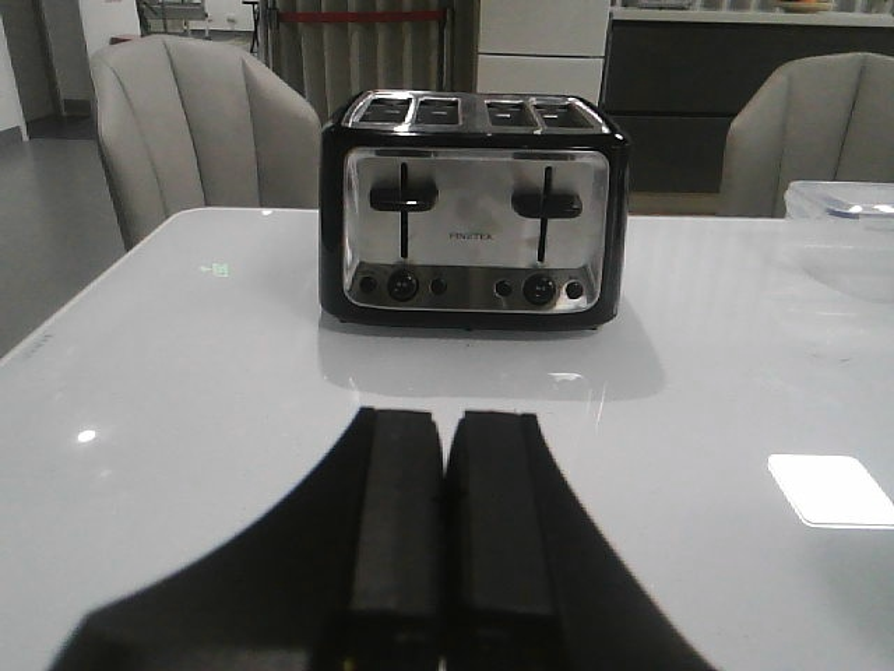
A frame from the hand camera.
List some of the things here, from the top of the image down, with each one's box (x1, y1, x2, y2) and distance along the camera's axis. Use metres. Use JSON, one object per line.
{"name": "beige chair", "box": [91, 35, 320, 247], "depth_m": 1.484}
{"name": "beige chair", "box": [718, 53, 894, 217], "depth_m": 1.615}
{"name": "black and silver toaster", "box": [320, 91, 629, 329], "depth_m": 0.558}

